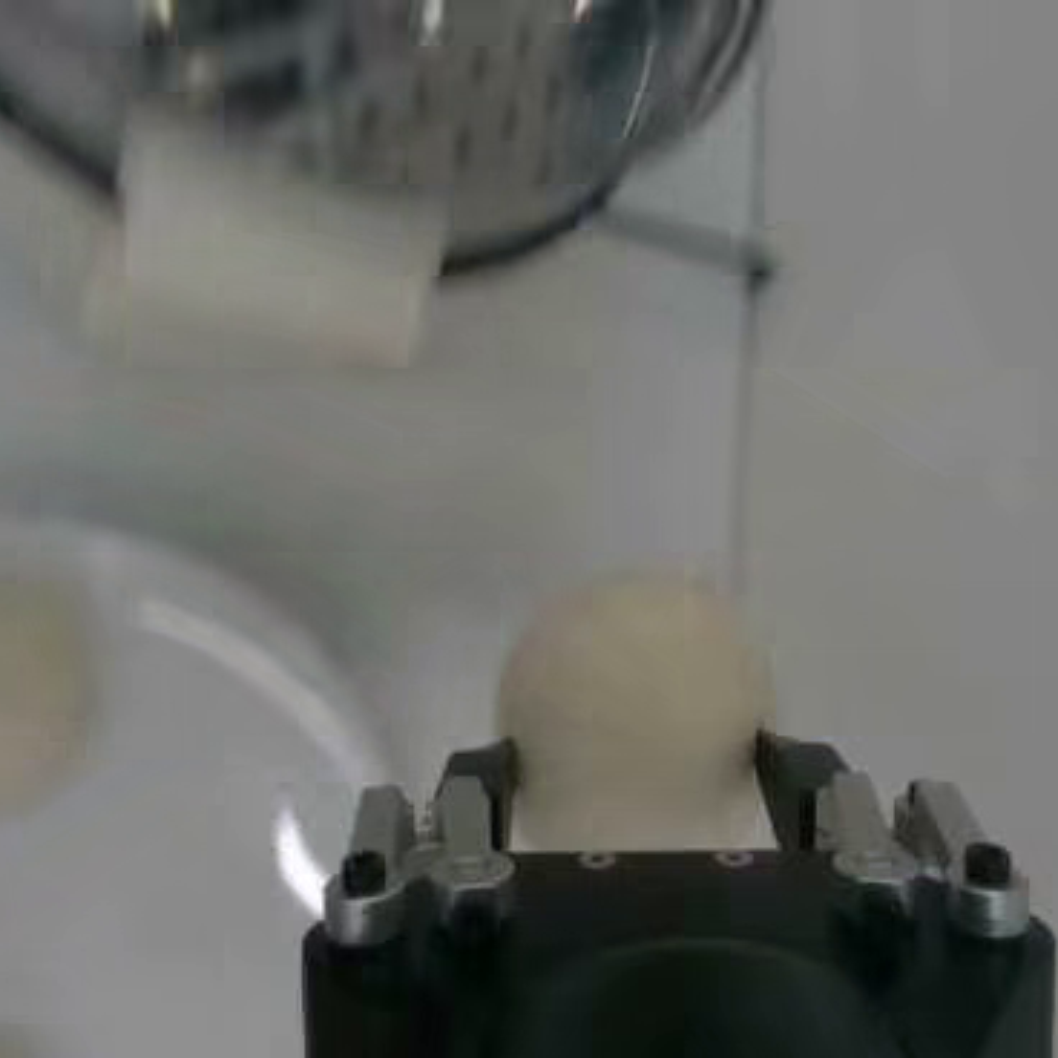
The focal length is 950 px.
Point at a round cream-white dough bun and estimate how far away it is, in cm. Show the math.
Pixel: (633, 700)
Edges: (498, 713), (769, 713)
Span in the image = 769 - 498 = 271 px
Actual span ~ 6.8 cm
Depth = focal length * actual span / span in the image = 950 * 6.8 / 271 = 23.8 cm
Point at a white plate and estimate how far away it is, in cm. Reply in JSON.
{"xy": [96, 921], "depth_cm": 37.5}
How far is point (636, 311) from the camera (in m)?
0.548
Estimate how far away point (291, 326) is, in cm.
25.7
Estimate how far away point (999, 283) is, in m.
0.693
